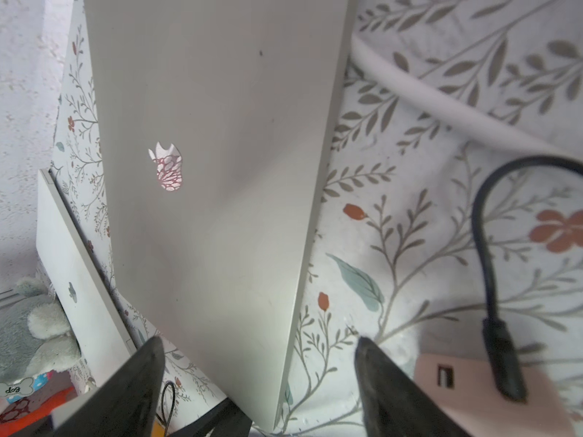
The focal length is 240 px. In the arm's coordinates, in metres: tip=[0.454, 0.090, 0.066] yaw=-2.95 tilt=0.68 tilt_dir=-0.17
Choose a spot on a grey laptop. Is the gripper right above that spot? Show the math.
Grey laptop: pixel (220, 76)
Spot straight below the gripper: (318, 293)
Error right in the picture: about -0.050 m
Error up in the picture: about 0.105 m
Picture right, in the arm's axes = (cos(yaw), sin(yaw)) = (cos(-2.95), sin(-2.95)) = (-0.982, -0.190)
Picture up, in the arm's axes = (-sin(yaw), cos(yaw)) = (0.190, -0.982)
Move = error right * picture right + error up * picture up = -0.050 * (-0.982, -0.190) + 0.105 * (0.190, -0.982) = (0.069, -0.094) m
Target = tip + move = (0.454, 0.090) + (0.069, -0.094) = (0.523, -0.004) m
Length of the move = sqrt(0.069^2 + (-0.094)^2) = 0.117 m
Lined up (within 0.02 m)? 0.117 >= 0.02, so no
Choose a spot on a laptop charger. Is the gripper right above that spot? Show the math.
Laptop charger: pixel (456, 381)
Spot straight below the gripper: (318, 293)
Error right in the picture: about 0.061 m
Error up in the picture: about -0.007 m
Picture right, in the arm's axes = (cos(yaw), sin(yaw)) = (cos(-2.95), sin(-2.95)) = (-0.982, -0.190)
Picture up, in the arm's axes = (-sin(yaw), cos(yaw)) = (0.190, -0.982)
Move = error right * picture right + error up * picture up = 0.061 * (-0.982, -0.190) + (-0.007) * (0.190, -0.982) = (-0.061, -0.005) m
Target = tip + move = (0.454, 0.090) + (-0.061, -0.005) = (0.393, 0.085) m
Length of the move = sqrt((-0.061)^2 + (-0.005)^2) = 0.061 m
Lined up (within 0.02 m)? 0.061 >= 0.02, so no
